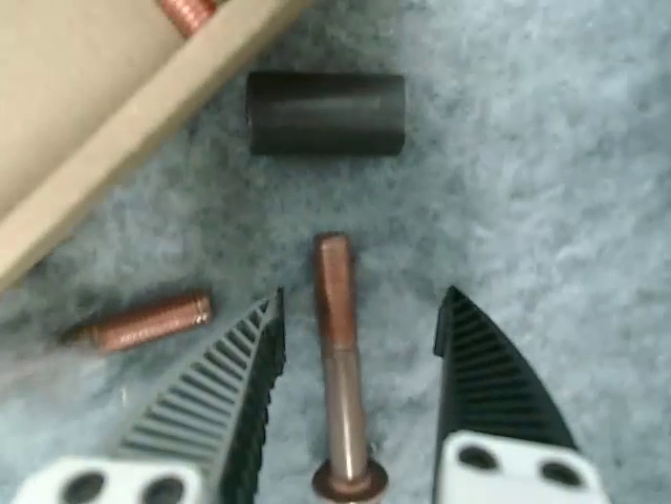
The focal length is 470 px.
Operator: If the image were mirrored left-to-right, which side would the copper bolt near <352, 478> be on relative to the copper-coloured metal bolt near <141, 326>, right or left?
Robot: Left
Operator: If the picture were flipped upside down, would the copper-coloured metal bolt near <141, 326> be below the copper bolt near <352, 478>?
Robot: Yes
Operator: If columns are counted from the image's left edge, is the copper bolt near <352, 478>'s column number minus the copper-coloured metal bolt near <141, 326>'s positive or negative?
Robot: Positive
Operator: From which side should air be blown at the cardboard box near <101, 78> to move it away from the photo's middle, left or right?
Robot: Right
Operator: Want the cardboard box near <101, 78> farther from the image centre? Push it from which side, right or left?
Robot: Right
